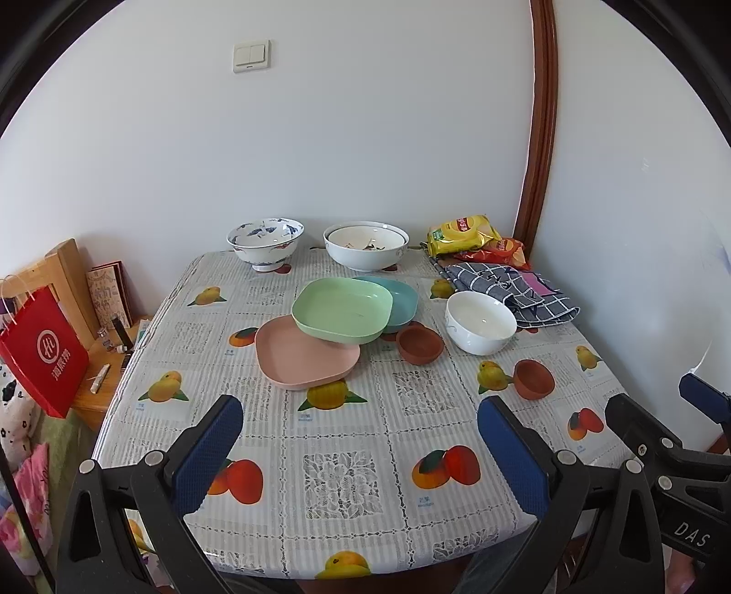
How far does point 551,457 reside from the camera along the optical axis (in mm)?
64

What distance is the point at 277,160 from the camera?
23.38 inches

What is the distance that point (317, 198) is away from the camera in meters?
0.67

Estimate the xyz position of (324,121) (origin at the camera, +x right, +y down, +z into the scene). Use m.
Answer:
(-0.089, -0.476, 0.556)

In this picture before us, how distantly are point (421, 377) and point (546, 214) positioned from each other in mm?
692

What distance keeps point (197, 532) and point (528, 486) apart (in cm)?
30.6

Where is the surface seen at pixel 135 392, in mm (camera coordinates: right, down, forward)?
(-344, 113, 314)

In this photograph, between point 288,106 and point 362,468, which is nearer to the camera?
point 362,468

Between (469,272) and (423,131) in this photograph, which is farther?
(423,131)

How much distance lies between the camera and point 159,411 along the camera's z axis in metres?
0.30

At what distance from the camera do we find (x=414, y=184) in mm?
682

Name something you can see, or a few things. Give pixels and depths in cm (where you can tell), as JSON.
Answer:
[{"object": "green plate", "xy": [342, 310], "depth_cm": 44.9}, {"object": "pink plate", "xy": [304, 357], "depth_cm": 40.2}, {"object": "checked cloth", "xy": [507, 286]}, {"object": "wooden side stand", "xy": [103, 357]}, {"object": "teal plate", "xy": [402, 302], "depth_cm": 51.5}, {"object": "blue-patterned bowl", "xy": [266, 241]}]

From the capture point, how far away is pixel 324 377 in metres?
0.35

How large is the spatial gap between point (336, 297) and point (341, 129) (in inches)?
17.26

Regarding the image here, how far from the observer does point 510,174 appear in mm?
685

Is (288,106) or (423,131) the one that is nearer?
(288,106)

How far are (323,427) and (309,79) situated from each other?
723 millimetres

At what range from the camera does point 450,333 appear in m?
0.42
